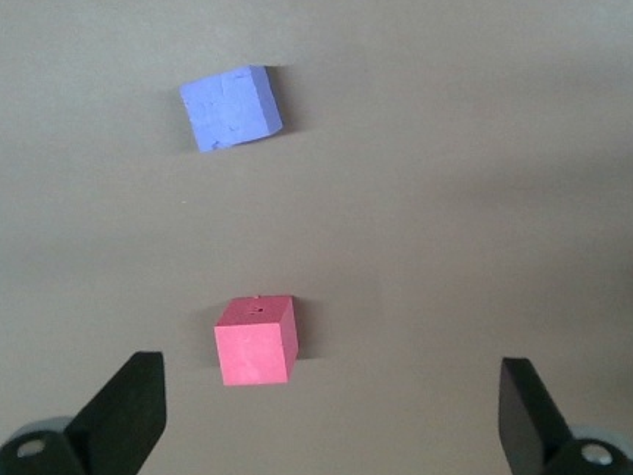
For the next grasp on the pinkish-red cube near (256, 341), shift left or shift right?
With the gripper as reference, the pinkish-red cube near (256, 341) sits to the left.
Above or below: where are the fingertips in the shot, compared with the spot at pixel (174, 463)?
In the shot, the fingertips are above the spot at pixel (174, 463).
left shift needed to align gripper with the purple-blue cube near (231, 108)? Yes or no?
Yes
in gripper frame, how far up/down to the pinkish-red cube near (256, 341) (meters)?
The up/down move of the end effector in its own frame that lines it up with the pinkish-red cube near (256, 341) is 0.116 meters down.
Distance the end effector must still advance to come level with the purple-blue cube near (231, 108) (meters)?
Counting only the direction the gripper points, the purple-blue cube near (231, 108) is ahead of the jaw tips by 0.310 meters.
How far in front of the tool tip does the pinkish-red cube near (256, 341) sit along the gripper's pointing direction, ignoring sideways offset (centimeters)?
Along the gripper's pointing direction, the pinkish-red cube near (256, 341) lies ahead of the fingertips by 33.2 centimeters.
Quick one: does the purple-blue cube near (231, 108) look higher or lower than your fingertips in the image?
In the image, the purple-blue cube near (231, 108) appears higher than the fingertips.
